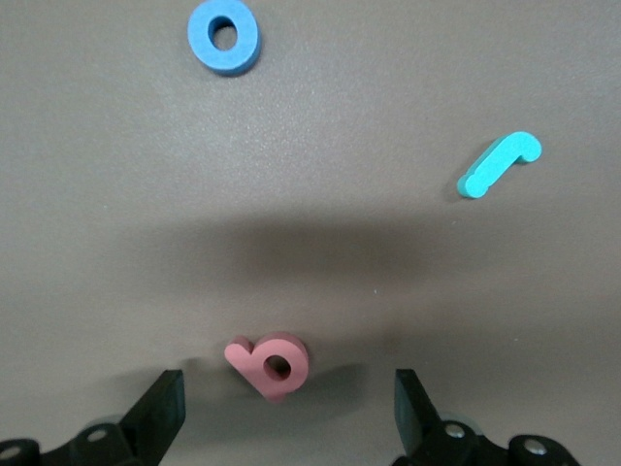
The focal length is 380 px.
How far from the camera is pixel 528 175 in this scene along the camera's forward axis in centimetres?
15.1

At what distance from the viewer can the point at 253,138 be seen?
14.5cm

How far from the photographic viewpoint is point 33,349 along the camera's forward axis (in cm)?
15.4

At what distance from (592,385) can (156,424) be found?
0.596 feet

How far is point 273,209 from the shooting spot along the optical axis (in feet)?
0.489

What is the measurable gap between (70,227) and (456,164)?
6.10 inches

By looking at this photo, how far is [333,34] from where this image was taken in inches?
5.52

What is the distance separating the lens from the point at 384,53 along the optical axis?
142mm

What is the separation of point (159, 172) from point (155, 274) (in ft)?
0.134

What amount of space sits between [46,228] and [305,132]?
109 mm

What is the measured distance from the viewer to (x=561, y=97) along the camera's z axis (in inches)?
5.79

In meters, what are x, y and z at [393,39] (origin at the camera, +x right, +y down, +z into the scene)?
(0.030, -0.075, 0.141)

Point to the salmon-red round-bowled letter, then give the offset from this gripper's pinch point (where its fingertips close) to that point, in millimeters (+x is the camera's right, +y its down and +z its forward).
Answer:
(269, 365), offset (-8, -8, -6)

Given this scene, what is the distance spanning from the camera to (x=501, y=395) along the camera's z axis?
0.542 feet

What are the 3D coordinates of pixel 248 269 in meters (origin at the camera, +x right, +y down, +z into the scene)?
(-0.026, 0.013, 0.152)
